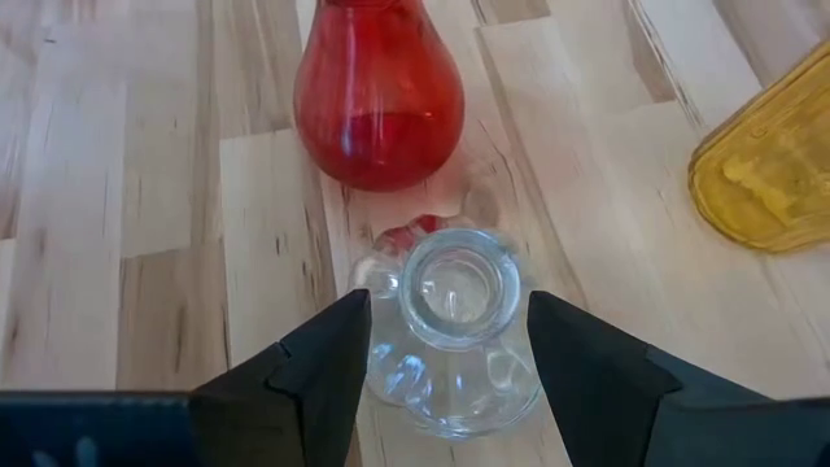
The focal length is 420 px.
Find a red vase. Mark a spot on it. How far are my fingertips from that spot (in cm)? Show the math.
Where the fingertips would meet: pixel (456, 310), depth ~ 11.0 cm
Red vase: pixel (378, 95), depth ~ 13.5 cm
Forward = object depth - fingertip depth = 13.5 - 11.0 = 2.5 cm
Right of the fingertips ~ -2.3 cm
Down from the fingertips ~ -6.5 cm
Straight-line distance = sqrt(forward**2 + right**2 + down**2) = sqrt(2.5**2 + (-2.3)**2 + (-6.5)**2) = 7.3 cm
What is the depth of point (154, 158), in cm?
19.3
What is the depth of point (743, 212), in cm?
16.6
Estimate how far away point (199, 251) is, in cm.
17.8
